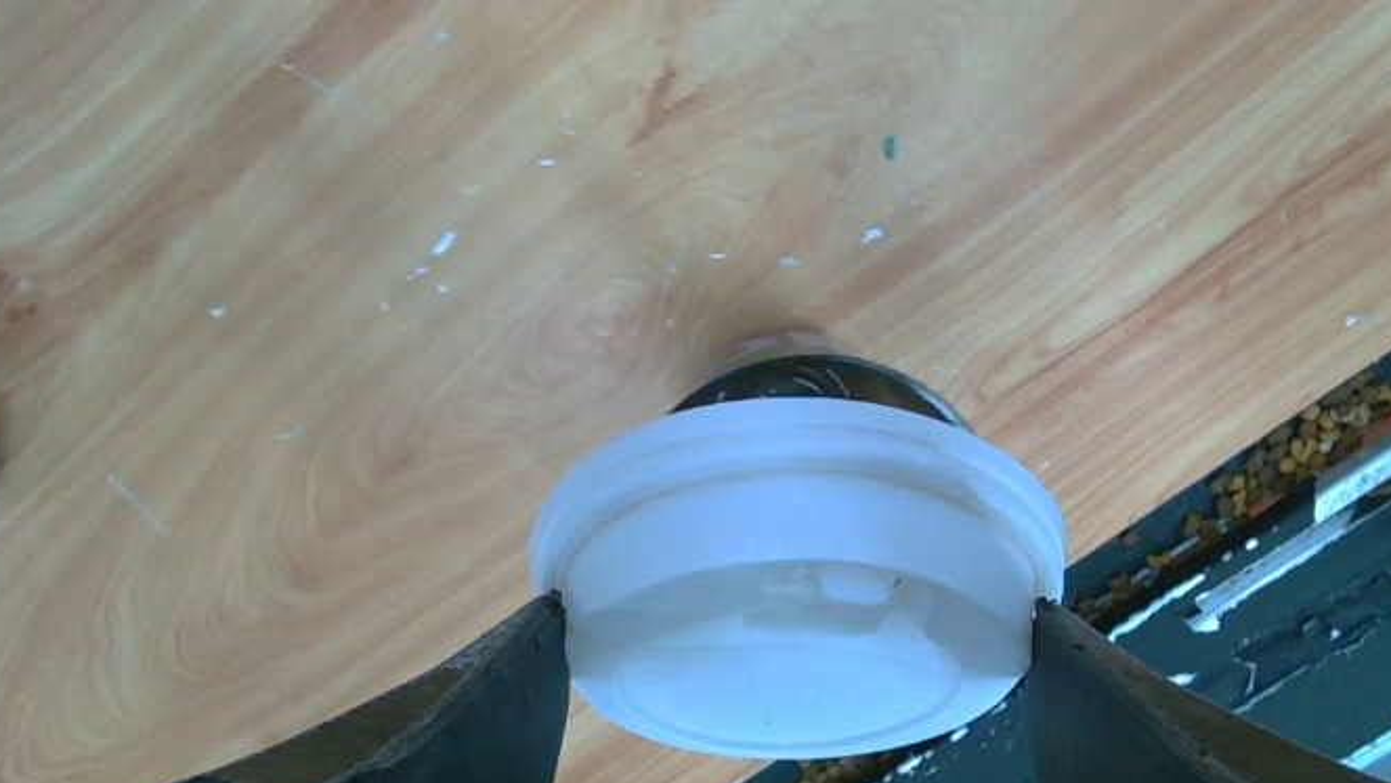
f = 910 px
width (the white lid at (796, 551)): 8.0 centimetres.
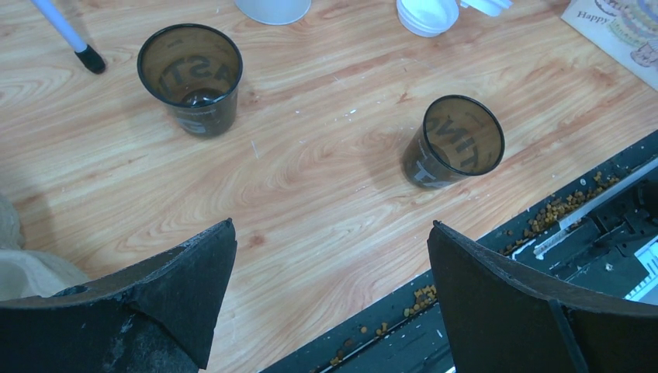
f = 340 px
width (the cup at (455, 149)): 8.5 centimetres.
